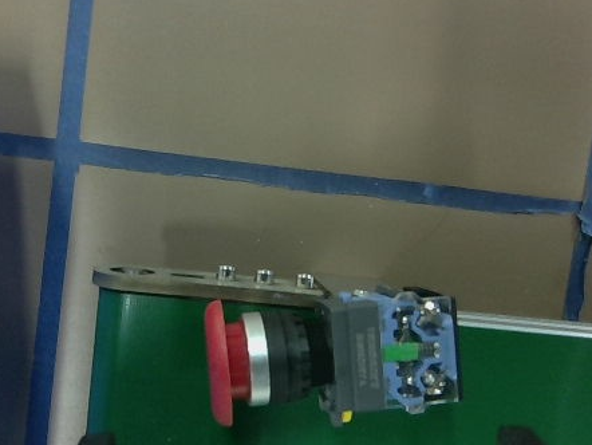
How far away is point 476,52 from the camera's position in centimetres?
29.0

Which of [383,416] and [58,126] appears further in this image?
[58,126]

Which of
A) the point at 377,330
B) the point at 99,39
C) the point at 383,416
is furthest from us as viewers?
the point at 99,39

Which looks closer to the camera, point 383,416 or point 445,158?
point 383,416

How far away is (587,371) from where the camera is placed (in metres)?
0.23

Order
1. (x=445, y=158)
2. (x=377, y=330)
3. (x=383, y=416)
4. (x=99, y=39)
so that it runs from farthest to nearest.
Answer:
(x=445, y=158) → (x=99, y=39) → (x=383, y=416) → (x=377, y=330)

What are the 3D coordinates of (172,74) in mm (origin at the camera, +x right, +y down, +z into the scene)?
(-55, -66, 274)

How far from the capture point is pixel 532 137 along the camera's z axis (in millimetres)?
296

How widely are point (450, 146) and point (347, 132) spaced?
0.05 metres

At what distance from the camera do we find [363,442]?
0.23 metres

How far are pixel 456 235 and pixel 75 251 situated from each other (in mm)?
175

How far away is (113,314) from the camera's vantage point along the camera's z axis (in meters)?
0.21

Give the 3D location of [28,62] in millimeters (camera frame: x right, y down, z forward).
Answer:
(-118, -71, 266)

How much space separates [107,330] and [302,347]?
70 mm

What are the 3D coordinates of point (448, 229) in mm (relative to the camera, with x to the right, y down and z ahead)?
(70, 3, 295)

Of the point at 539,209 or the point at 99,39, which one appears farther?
the point at 539,209

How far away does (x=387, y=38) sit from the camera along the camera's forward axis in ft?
0.93

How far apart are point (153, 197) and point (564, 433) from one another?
190mm

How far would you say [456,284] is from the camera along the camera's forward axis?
11.69 inches

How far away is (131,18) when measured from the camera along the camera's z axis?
27.0 cm

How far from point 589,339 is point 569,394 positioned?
21 mm

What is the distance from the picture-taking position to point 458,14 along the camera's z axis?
0.29m

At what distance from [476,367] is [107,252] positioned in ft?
0.53
